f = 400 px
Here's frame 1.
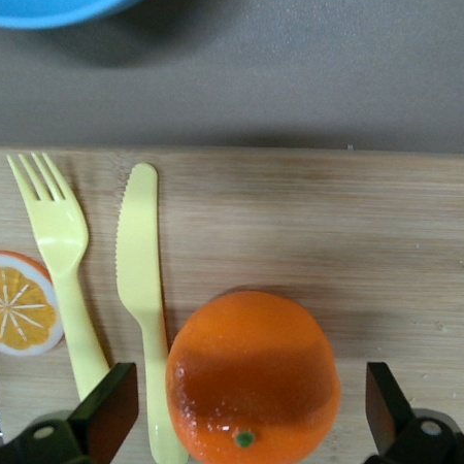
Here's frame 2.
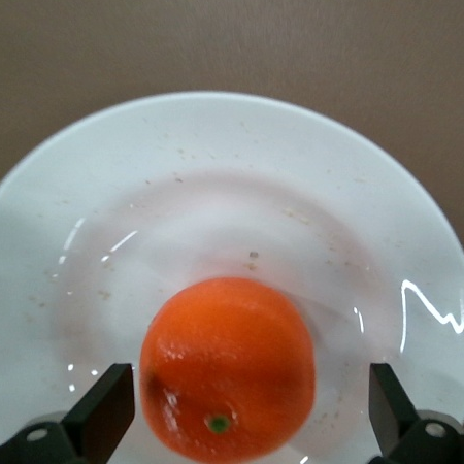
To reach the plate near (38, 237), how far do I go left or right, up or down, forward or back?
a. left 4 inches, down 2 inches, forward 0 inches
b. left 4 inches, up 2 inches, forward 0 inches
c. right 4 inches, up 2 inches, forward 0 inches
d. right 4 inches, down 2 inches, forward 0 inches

b.

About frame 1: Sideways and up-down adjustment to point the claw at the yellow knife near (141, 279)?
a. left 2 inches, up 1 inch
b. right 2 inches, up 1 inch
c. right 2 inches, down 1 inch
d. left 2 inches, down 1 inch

a.

